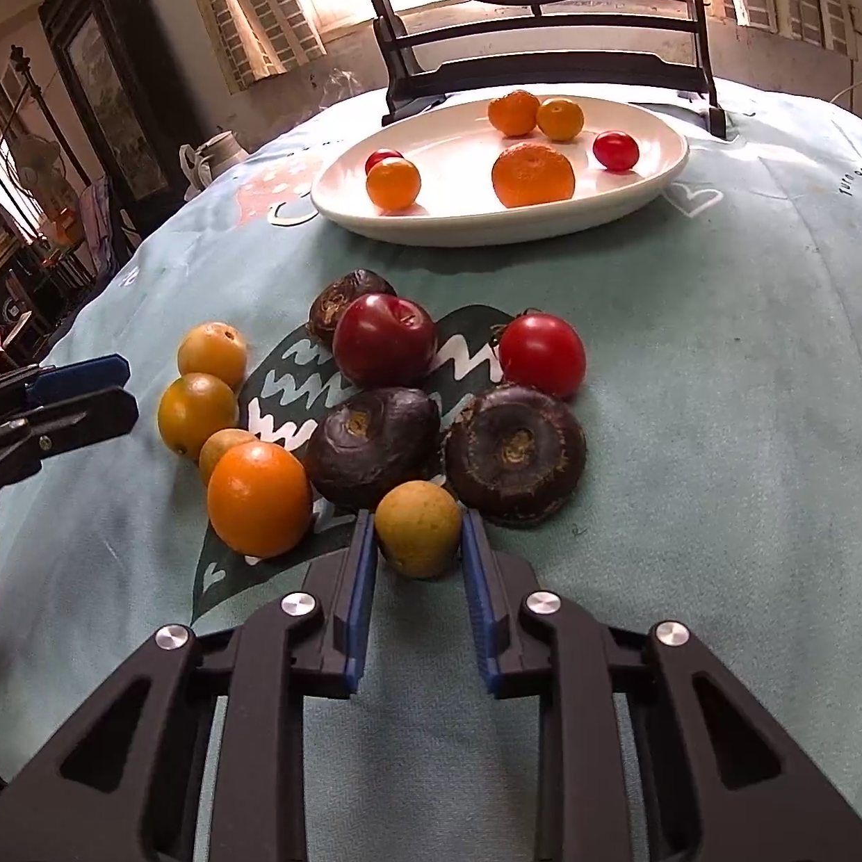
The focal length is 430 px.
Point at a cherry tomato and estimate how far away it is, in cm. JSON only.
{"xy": [541, 354], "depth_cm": 13.4}
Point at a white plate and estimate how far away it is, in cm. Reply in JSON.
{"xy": [452, 144], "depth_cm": 31.0}
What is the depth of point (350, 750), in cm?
9.5
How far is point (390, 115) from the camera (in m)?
0.390
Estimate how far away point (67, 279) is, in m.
2.439
